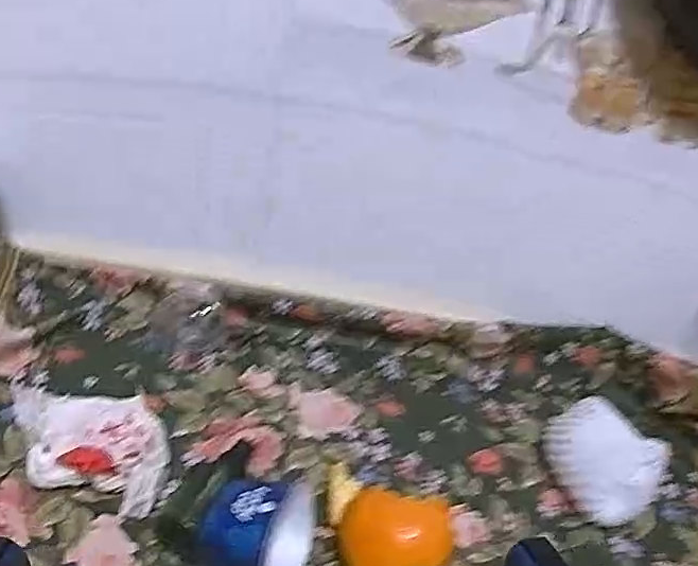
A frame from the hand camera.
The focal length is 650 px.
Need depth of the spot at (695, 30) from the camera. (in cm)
around 41.3 cm
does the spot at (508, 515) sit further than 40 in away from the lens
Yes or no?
no
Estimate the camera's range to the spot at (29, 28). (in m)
around 0.464 m
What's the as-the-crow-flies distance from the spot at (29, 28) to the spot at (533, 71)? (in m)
around 0.404 m
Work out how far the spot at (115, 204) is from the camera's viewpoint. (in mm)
around 550 mm
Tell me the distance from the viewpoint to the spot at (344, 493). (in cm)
around 42.1 cm
